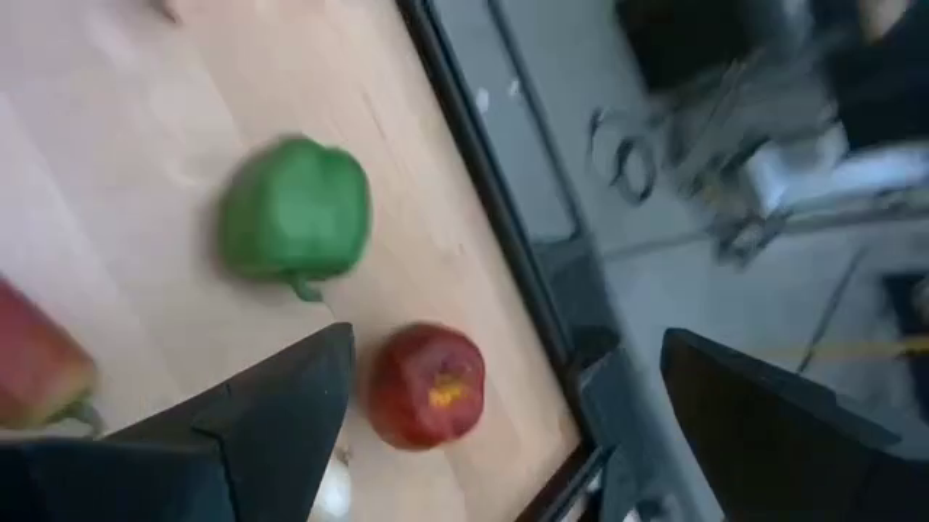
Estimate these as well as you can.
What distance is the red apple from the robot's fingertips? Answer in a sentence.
The distance separating the red apple from the fingertips is 16.3 centimeters.
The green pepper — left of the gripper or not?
Yes.
